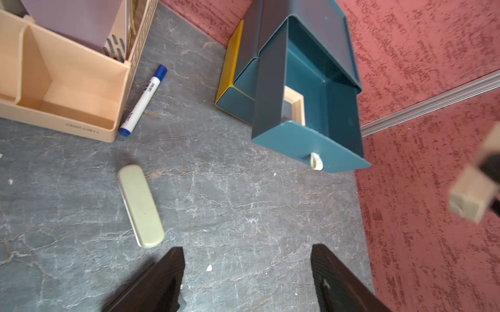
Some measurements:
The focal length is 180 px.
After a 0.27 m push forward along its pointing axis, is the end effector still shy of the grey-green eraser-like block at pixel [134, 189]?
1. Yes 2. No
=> 2
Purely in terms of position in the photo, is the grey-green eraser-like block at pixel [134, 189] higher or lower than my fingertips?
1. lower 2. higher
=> 2
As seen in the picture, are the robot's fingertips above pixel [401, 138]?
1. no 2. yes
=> 1
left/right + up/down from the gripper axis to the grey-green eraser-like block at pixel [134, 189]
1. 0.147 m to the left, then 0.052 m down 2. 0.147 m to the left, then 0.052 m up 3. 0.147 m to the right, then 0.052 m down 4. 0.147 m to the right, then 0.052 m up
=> 1
